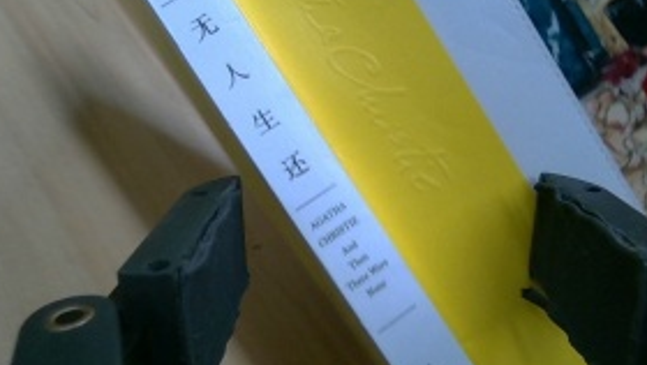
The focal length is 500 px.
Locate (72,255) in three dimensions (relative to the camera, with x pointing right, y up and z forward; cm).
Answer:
(-8.9, -2.6, 18.3)

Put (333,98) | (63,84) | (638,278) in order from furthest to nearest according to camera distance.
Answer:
1. (63,84)
2. (333,98)
3. (638,278)

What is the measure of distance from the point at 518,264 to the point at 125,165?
170 mm

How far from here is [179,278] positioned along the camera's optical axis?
6.5 centimetres

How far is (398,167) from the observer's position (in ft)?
0.400

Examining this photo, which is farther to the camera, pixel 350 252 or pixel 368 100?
pixel 368 100

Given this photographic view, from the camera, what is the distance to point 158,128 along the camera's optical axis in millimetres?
240

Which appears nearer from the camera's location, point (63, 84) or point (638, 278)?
point (638, 278)

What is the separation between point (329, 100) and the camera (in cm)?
12.3

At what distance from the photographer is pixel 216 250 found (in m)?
0.078

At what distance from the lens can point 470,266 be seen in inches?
4.09

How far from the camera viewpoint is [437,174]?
11.0 centimetres

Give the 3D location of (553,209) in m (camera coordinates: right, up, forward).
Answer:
(0.043, -0.005, 0.092)

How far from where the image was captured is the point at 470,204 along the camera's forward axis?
107 mm

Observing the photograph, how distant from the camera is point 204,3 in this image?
111 millimetres

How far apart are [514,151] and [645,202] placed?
5.0 cm

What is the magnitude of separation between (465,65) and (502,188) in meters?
0.037

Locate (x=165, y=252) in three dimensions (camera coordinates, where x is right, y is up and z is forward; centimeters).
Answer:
(-2.2, -1.0, 7.0)

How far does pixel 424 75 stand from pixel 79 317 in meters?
0.096

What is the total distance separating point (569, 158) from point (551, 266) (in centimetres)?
5.1

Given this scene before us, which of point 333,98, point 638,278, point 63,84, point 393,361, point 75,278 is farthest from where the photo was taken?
point 63,84

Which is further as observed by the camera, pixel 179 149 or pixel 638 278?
pixel 179 149

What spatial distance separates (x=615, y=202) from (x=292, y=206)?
0.203 ft
